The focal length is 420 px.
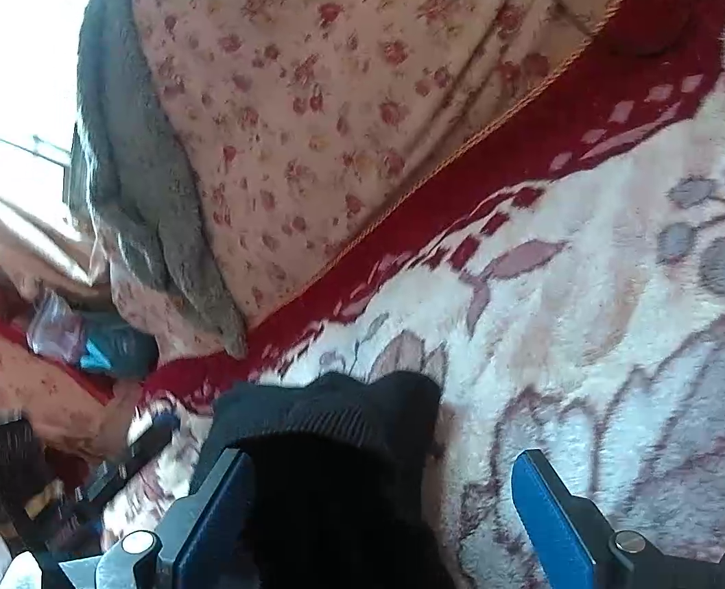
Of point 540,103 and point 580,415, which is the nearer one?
point 580,415

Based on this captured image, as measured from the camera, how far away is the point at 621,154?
0.668ft

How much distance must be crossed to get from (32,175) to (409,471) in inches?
63.80

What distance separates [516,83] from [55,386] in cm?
188.0

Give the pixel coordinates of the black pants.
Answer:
(346, 546)

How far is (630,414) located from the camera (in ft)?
0.416

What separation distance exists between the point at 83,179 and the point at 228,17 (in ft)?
3.314

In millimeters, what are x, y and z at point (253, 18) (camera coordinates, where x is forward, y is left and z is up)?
(418, 130, 334)

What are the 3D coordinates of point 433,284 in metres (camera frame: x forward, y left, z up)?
(0.295, -0.050, 0.008)

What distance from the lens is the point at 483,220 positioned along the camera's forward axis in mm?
299

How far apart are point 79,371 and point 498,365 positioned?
1.349 meters

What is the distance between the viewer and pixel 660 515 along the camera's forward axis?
0.310ft

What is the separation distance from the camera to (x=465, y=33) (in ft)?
1.020

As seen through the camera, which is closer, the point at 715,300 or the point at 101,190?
the point at 715,300

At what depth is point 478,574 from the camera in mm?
137

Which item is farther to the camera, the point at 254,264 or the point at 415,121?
the point at 254,264

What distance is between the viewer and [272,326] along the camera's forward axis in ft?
2.117

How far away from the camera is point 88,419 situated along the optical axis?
149.8 centimetres
